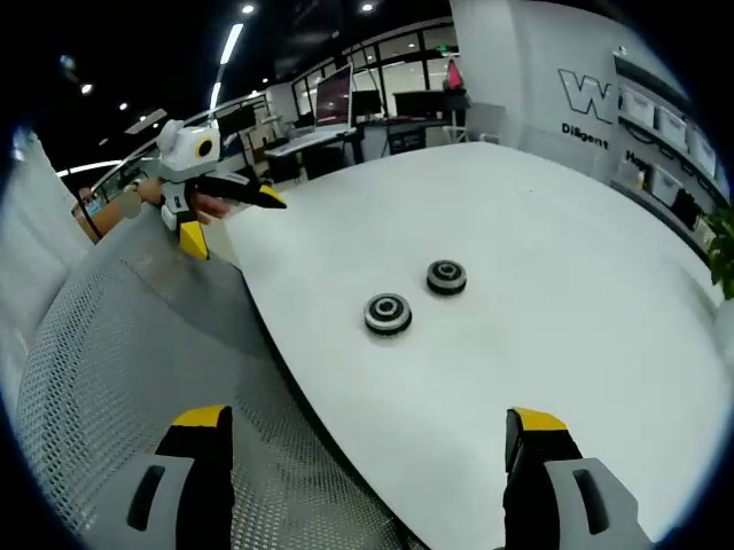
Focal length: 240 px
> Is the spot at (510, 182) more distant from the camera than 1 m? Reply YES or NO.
NO
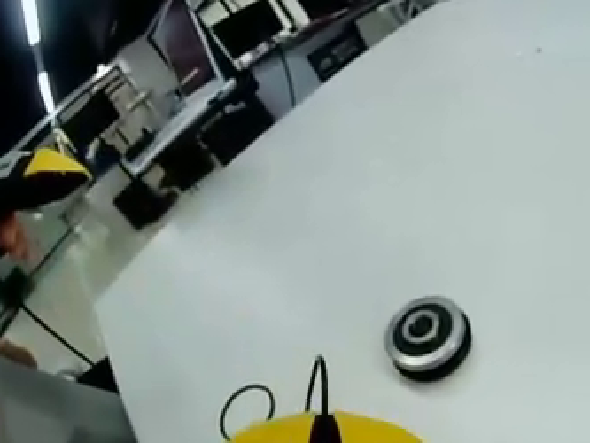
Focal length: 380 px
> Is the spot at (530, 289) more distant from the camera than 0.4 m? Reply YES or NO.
NO
